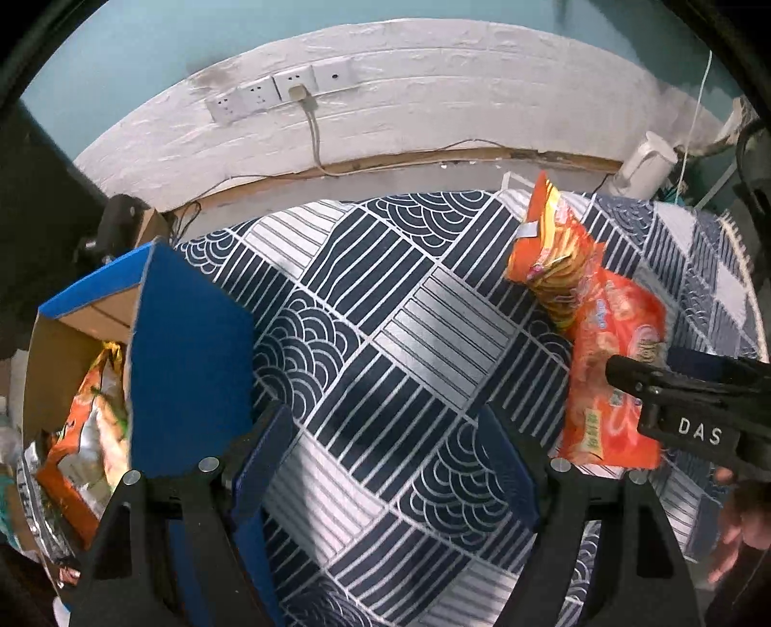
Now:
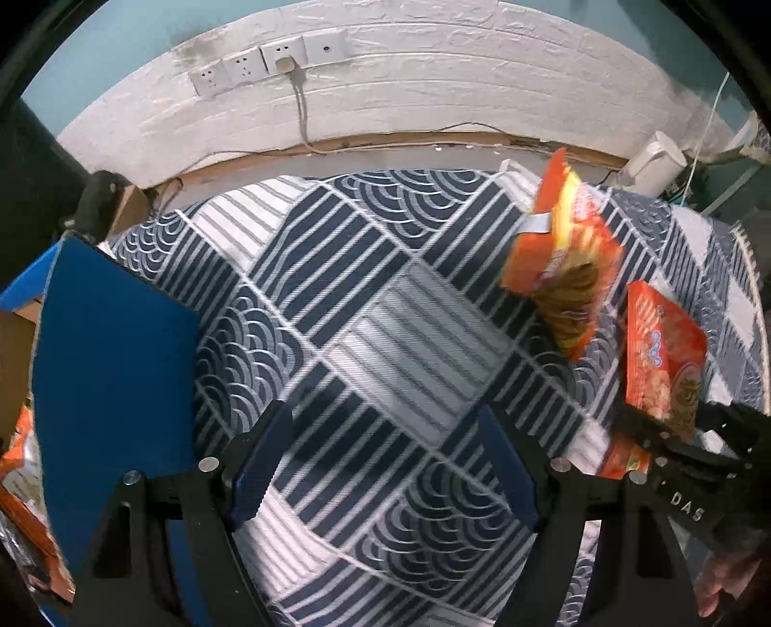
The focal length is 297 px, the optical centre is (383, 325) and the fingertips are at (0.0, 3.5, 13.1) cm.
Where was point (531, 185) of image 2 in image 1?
[526, 199]
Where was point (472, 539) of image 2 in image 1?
[500, 493]
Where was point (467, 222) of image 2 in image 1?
[476, 233]
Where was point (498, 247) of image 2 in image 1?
[502, 250]
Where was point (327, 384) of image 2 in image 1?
[376, 362]
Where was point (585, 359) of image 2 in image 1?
[579, 337]
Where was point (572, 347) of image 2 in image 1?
[567, 327]
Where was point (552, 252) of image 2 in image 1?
[540, 251]
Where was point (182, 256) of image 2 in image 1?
[235, 268]
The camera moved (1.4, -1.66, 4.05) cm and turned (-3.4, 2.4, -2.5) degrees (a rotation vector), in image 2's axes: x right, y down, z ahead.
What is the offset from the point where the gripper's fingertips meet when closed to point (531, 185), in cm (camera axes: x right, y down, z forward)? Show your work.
Match in image 1: (526, 199)
Lens distortion: too large to triangulate
Estimated depth: about 15.7 cm
Right of the camera: about 9.5 cm
Down from the camera: about -8.9 cm
From the fingertips = (right, down, depth) - fingertips = (9.5, -8.9, 15.7) - (0.0, 3.5, 13.1) = (9.5, -12.4, 2.6) cm
Between the fingers? no
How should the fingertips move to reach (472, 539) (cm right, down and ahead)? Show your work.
Match in image 1: (500, 493)
Lens distortion: too large to triangulate
Estimated depth: about 12.6 cm
Right of the camera: about 4.9 cm
Down from the camera: about 11.8 cm
From the fingertips = (right, down, depth) - fingertips = (4.9, 11.8, 12.6) - (0.0, 3.5, 13.1) = (4.9, 8.3, -0.5) cm
Between the fingers? no
